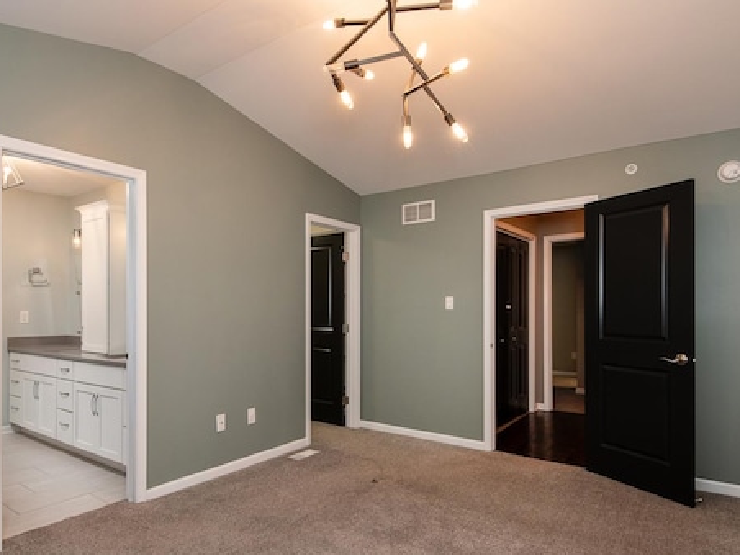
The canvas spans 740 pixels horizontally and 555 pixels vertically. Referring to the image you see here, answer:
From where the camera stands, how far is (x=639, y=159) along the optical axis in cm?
372

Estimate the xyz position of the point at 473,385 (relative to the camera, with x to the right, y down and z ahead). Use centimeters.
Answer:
(92, 97, 436)

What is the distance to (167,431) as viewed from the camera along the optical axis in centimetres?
320

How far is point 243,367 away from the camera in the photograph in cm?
375

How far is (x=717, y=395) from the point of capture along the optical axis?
3.37 meters

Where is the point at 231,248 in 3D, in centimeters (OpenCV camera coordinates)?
(-105, -22, 371)

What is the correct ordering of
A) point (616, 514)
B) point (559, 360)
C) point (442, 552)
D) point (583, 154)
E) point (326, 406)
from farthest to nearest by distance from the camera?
point (559, 360), point (326, 406), point (583, 154), point (616, 514), point (442, 552)

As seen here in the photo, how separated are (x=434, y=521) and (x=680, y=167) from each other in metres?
2.90

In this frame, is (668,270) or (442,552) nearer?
(442,552)

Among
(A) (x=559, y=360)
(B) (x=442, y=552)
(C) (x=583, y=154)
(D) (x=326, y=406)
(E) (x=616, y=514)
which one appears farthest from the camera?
(A) (x=559, y=360)

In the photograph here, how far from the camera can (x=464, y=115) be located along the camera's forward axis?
366cm

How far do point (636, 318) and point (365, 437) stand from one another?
2.52 meters

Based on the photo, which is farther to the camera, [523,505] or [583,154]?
[583,154]

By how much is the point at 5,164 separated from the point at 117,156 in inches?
66.3

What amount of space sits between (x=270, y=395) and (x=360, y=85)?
246cm

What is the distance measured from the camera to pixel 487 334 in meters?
4.32

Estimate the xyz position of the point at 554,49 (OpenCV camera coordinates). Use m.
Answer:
(1.04, -1.29, 2.94)

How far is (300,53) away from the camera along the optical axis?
3143 millimetres

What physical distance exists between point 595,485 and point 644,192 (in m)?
2.04

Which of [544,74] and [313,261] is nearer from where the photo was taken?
[544,74]

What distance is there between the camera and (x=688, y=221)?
3.20 meters

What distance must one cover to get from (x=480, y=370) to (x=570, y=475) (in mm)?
1081

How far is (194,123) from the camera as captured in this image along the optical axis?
3497mm
